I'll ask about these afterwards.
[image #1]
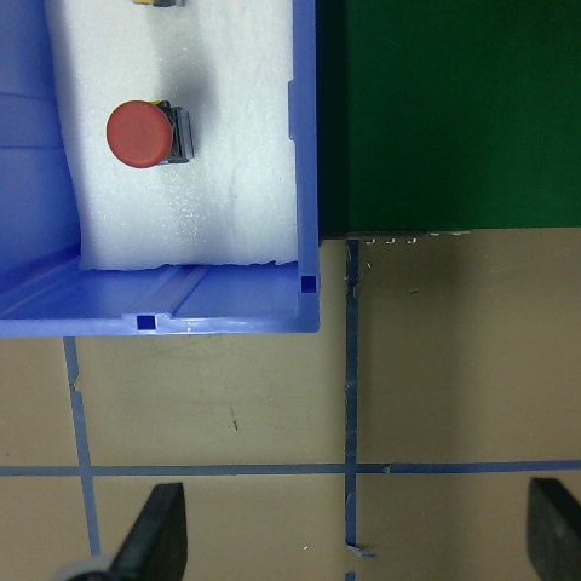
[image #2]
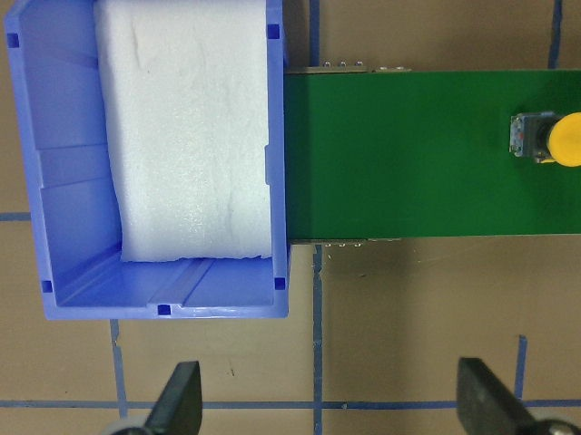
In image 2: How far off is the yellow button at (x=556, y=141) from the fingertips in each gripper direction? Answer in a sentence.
In the end effector's own frame, reaching the yellow button at (x=556, y=141) takes a move of 7.1 in to the right, 3.9 in up and 6.5 in forward.
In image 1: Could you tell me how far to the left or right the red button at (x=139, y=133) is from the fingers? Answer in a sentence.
The lateral offset of the red button at (x=139, y=133) from the gripper fingertips is 4.4 in to the left.
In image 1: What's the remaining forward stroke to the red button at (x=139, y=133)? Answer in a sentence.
The forward offset of the red button at (x=139, y=133) from the gripper's fingertips along the gripper's pointing direction is 7.1 in.
